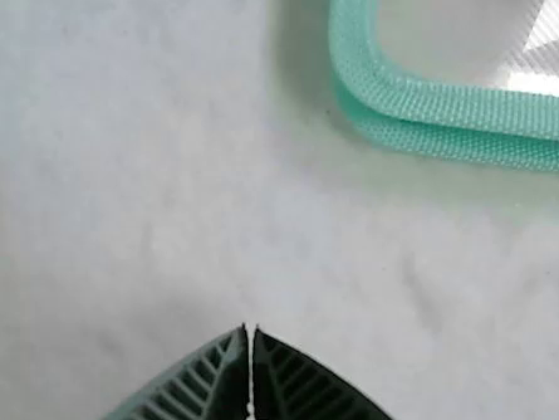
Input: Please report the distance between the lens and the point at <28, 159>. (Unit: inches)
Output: 7.0
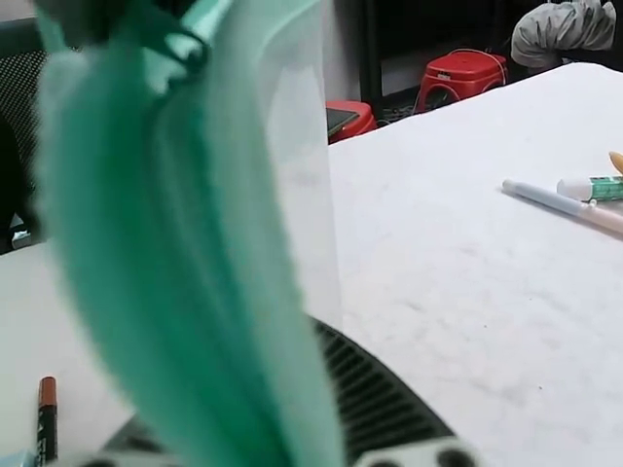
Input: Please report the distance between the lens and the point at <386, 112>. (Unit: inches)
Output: 81.9
